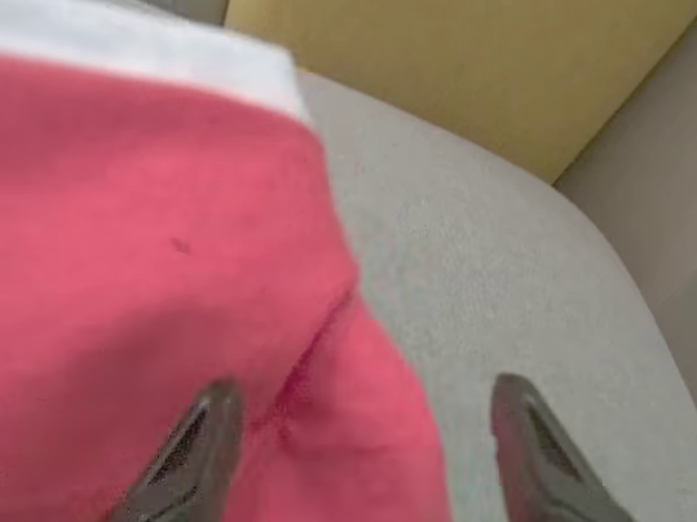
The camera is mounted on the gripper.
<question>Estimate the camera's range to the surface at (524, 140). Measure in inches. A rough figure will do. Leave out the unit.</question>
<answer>20</answer>
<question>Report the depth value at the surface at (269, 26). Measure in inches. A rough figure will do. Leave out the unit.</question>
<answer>19</answer>
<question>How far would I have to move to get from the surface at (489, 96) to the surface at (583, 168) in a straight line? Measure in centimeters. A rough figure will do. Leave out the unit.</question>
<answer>11</answer>
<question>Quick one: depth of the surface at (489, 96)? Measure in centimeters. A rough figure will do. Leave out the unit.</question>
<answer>48</answer>
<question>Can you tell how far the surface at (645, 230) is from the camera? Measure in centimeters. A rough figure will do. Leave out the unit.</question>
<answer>48</answer>
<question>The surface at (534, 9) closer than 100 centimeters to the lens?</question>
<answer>Yes</answer>
